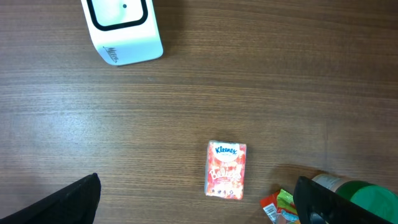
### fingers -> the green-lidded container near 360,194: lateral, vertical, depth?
Right 17.7 centimetres, then down 10.0 centimetres, then forward 8.9 centimetres

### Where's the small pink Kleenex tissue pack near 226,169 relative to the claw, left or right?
Right

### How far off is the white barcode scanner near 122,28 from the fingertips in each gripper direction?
Left 9.9 centimetres, then up 6.1 centimetres, then forward 21.1 centimetres

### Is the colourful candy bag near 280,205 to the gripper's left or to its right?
Right

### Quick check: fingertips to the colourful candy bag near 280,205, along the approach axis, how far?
Approximately 13.1 centimetres

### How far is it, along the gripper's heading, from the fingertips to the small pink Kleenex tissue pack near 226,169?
Approximately 14.1 centimetres

